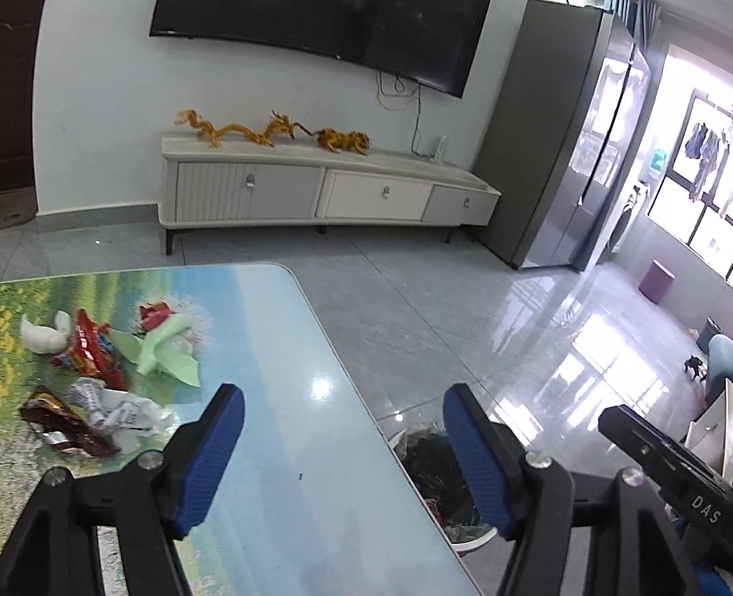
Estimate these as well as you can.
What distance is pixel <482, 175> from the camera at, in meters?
2.149 meters
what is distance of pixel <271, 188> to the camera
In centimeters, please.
128.6 centimeters
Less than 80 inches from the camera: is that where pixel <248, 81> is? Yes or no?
yes
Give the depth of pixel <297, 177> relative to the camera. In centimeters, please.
131.8 centimeters
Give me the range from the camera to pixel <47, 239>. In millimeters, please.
1045 millimeters
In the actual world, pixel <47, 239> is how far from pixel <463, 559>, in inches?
72.7 inches
